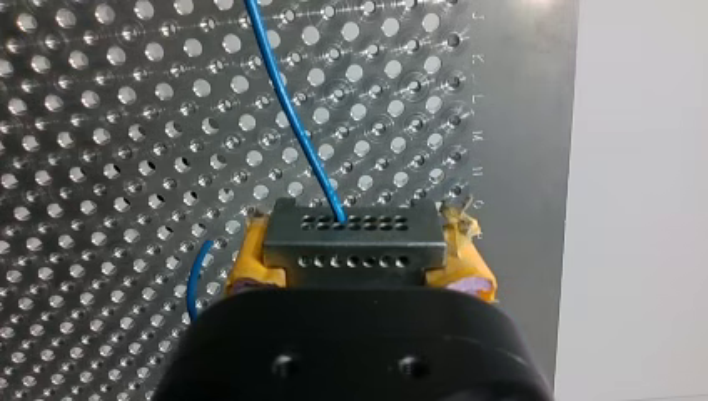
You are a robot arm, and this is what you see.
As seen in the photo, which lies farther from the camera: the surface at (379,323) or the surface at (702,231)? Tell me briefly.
That would be the surface at (702,231).
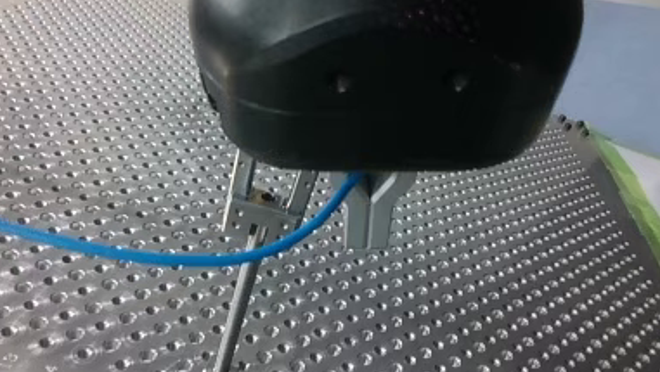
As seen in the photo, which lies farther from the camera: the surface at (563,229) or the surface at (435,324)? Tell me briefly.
That would be the surface at (563,229).
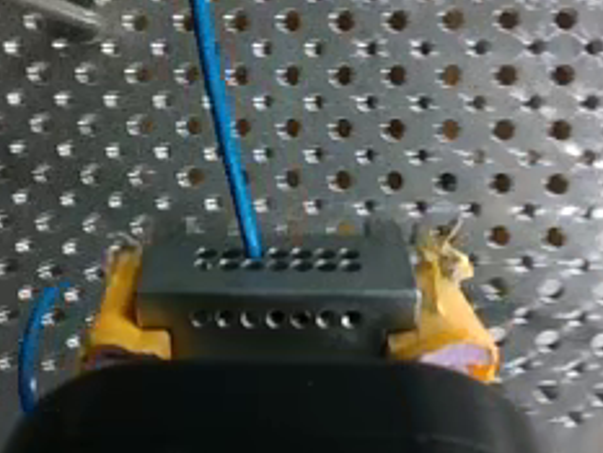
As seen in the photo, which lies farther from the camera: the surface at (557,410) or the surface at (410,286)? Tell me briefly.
That would be the surface at (557,410).
